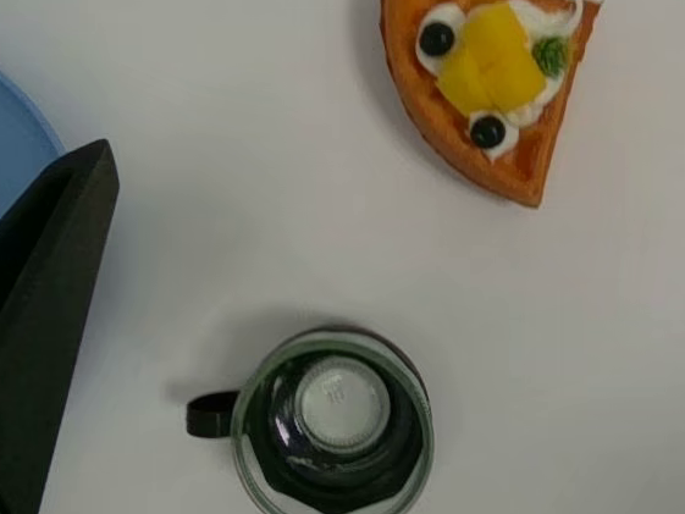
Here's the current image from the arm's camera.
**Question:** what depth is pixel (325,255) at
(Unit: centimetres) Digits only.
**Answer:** 34.8

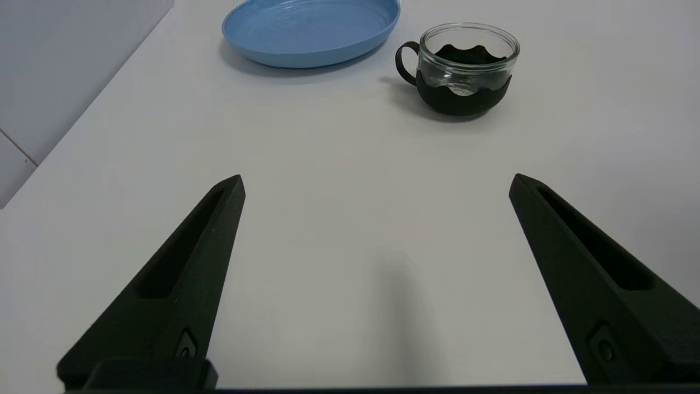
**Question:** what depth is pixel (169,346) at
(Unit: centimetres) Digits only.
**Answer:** 6.6

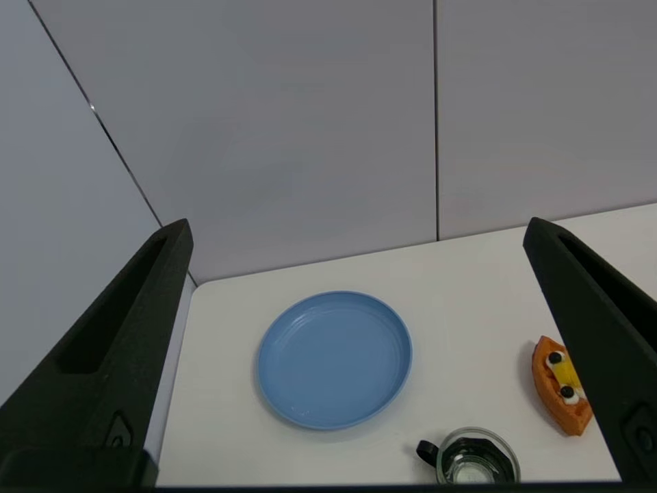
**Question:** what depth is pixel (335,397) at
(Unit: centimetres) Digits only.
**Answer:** 53.7

